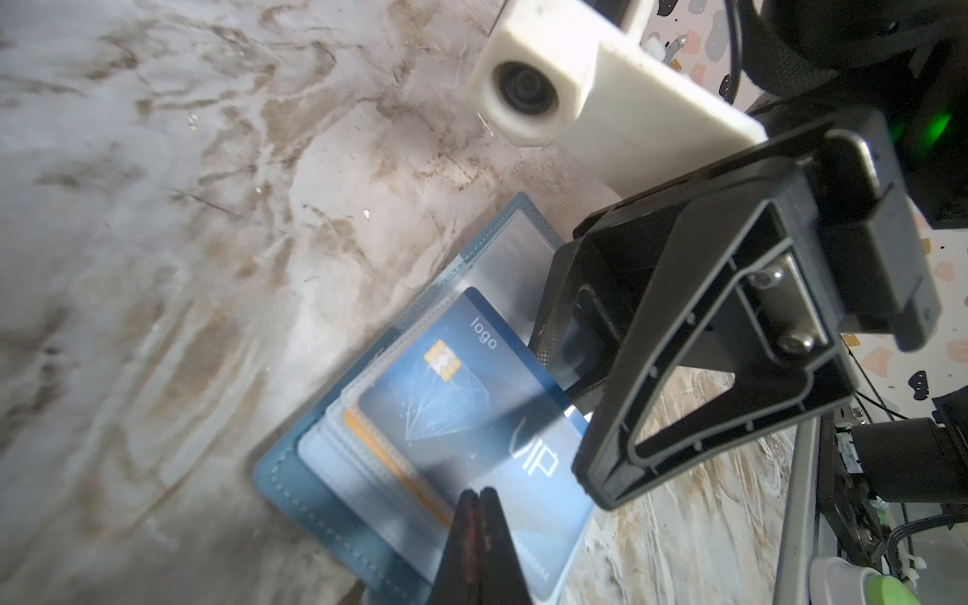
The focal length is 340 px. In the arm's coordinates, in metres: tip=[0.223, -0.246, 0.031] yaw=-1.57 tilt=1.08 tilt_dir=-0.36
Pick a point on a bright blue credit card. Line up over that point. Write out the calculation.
Bright blue credit card: pixel (465, 404)
Where the gripper would land: (447, 508)
Error right in the picture ~ -0.003 m
Error up in the picture ~ 0.028 m
Picture right, in the arm's axes = (cos(yaw), sin(yaw)) = (cos(-1.57), sin(-1.57)) = (0.001, -1.000)
Picture up, in the arm's axes = (-sin(yaw), cos(yaw)) = (1.000, 0.001)
Move = error right * picture right + error up * picture up = -0.003 * (0.001, -1.000) + 0.028 * (1.000, 0.001) = (0.028, 0.003) m
Target = tip + move = (0.223, -0.246) + (0.028, 0.003) = (0.251, -0.243) m
Distance to move = sqrt(0.028**2 + 0.003**2) = 0.028 m
Lined up before moving (within 0.02 m)? 0.028 >= 0.02, so no
